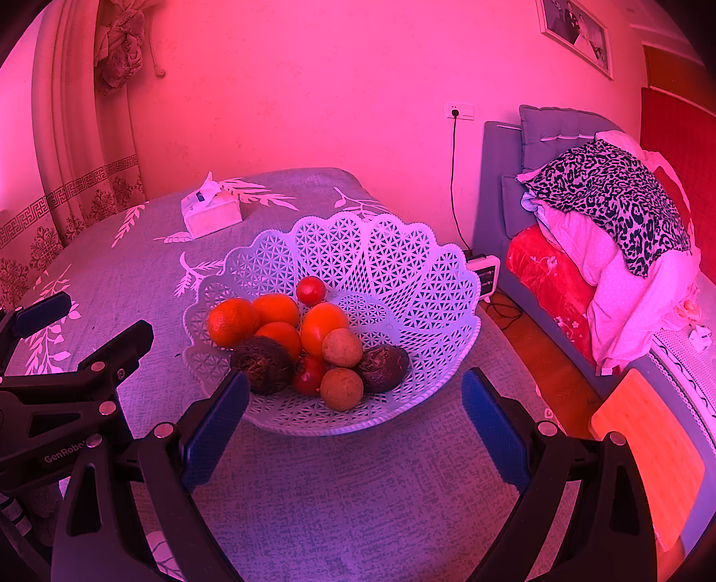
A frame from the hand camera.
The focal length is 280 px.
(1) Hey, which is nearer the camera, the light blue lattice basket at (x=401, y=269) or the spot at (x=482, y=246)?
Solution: The light blue lattice basket at (x=401, y=269)
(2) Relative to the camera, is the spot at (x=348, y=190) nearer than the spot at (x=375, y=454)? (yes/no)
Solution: No
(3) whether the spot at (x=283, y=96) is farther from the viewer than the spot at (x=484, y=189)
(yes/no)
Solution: No
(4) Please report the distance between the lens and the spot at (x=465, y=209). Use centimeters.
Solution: 148.0 cm
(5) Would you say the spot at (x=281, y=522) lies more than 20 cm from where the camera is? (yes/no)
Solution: No
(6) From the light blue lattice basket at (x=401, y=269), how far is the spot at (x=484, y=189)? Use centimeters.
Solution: 140.4 cm
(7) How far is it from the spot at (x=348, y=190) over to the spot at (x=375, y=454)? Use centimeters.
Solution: 46.7 cm
